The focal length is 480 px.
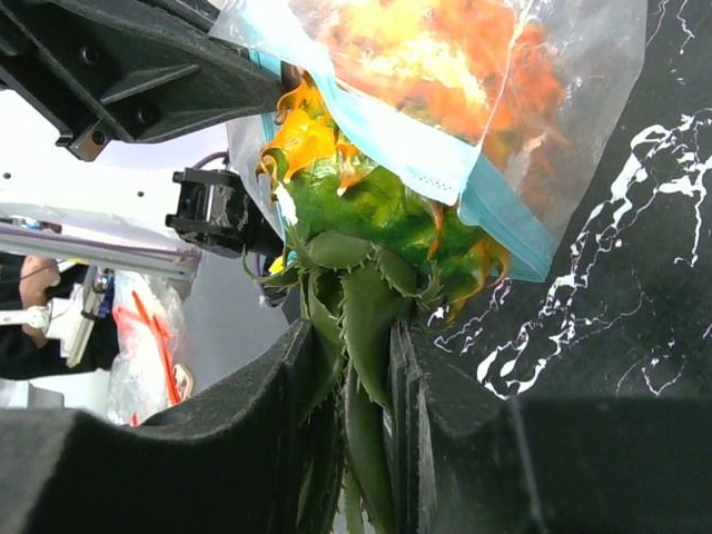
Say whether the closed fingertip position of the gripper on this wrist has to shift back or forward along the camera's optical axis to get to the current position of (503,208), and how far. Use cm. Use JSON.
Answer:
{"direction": "back", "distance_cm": 2.3}

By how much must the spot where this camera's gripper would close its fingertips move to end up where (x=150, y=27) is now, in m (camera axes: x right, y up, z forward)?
(-0.072, 0.103, 0.024)

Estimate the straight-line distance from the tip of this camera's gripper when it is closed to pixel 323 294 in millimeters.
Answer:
16

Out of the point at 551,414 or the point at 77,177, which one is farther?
the point at 77,177

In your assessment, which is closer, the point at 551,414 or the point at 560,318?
the point at 551,414

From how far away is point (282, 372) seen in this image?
98mm

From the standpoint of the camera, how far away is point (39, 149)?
48.7 cm

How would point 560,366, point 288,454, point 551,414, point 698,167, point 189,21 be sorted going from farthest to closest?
1. point 560,366
2. point 698,167
3. point 189,21
4. point 288,454
5. point 551,414

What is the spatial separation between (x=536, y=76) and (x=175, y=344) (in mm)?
851

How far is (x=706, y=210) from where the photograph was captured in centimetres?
25.1

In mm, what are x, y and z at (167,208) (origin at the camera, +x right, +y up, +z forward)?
(-191, 59, 500)

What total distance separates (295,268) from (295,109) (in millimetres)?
51

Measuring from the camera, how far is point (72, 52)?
0.621ft

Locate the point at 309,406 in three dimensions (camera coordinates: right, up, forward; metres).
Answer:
(-0.011, -0.034, 0.118)

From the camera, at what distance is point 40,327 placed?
1.375 metres

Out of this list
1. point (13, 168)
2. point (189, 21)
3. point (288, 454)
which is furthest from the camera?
point (13, 168)

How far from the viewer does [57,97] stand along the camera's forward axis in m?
0.205

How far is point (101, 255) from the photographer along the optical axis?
0.810m

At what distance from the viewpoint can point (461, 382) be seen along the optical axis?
0.091m

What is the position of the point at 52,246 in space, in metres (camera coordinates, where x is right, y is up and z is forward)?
(-0.462, 0.031, 0.756)

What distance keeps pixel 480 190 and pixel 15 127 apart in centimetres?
52.9

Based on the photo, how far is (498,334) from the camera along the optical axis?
34.3cm

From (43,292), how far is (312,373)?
151.3cm

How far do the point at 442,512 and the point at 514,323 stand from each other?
0.957 feet

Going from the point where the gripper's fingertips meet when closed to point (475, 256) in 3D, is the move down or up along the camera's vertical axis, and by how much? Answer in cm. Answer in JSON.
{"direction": "up", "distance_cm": 2.2}

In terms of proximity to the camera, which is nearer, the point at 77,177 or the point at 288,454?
the point at 288,454

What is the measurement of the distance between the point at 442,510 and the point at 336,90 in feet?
0.347
